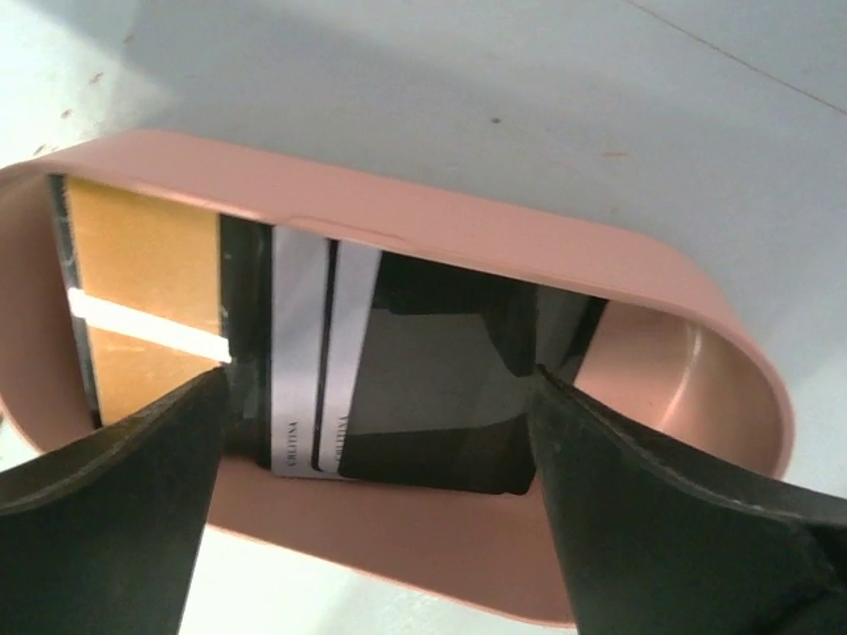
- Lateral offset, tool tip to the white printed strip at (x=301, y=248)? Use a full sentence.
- I need to move sideways to line up with the white printed strip at (x=301, y=248), and the move is 17 mm left.
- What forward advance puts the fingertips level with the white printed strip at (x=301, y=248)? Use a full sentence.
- To be level with the white printed strip at (x=301, y=248), the gripper must still advance 16 mm.
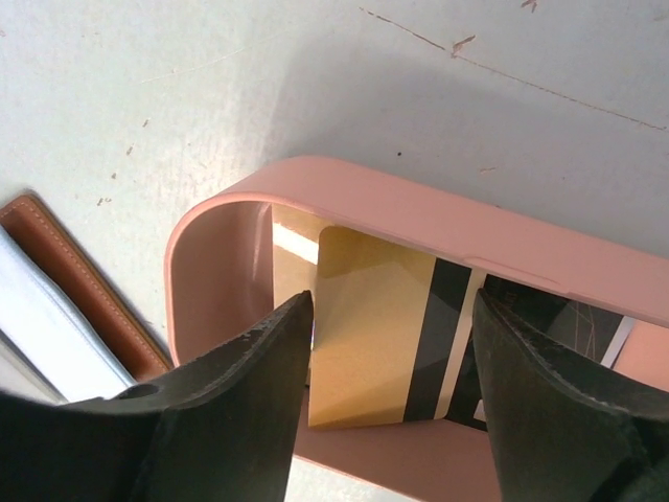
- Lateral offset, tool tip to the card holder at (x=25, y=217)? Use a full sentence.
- I need to move sideways to line up with the card holder at (x=25, y=217), and the move is 159 mm left.
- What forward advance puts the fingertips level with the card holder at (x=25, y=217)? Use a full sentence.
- To be level with the card holder at (x=25, y=217), the gripper must still advance 52 mm.
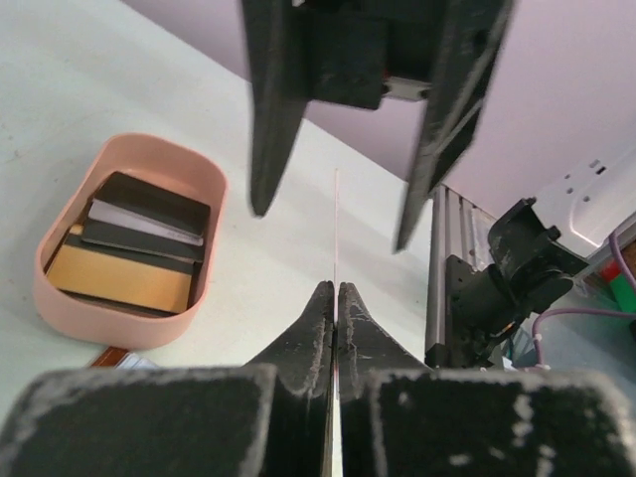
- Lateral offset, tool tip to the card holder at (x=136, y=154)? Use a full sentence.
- I need to move sideways to line up with the card holder at (x=136, y=154), and the move is 177 mm left.
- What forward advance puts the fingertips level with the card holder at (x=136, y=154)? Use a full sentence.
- To be level with the card holder at (x=136, y=154), the gripper must still advance 213 mm.
